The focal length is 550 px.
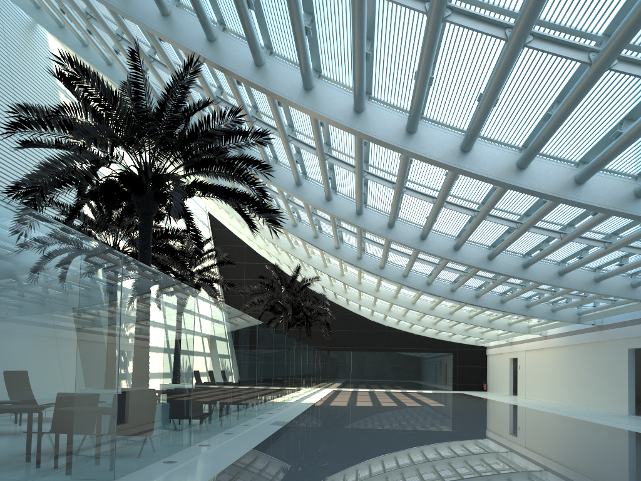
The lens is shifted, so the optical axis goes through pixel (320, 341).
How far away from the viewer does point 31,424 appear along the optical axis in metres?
4.69

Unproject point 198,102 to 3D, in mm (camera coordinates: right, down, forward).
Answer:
(-2423, -4769, 10863)

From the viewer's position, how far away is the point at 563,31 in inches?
241

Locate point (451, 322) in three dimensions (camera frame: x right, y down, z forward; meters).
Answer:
(7.89, -1.16, 32.99)

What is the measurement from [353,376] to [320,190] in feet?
79.3

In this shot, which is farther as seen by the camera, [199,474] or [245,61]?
[245,61]

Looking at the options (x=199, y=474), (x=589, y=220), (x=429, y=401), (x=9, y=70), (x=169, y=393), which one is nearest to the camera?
(x=199, y=474)

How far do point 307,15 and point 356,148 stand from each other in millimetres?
3162

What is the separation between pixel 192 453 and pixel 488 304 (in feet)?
50.4

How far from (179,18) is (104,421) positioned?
7.39m

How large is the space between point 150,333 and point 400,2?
16.6ft

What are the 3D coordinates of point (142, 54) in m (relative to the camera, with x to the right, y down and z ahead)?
(-4.08, -6.59, 12.49)

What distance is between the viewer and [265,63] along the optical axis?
368 inches

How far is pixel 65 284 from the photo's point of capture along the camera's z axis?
5189mm

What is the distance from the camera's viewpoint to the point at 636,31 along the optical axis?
5323 millimetres

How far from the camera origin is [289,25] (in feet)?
27.5

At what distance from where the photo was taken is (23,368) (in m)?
4.57

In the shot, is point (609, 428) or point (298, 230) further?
point (298, 230)

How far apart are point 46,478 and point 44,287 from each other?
171cm

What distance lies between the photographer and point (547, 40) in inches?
240

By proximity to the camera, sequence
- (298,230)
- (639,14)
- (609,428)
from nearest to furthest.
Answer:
1. (639,14)
2. (609,428)
3. (298,230)

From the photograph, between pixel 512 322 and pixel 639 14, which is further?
pixel 512 322

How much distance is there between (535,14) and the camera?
18.2 feet
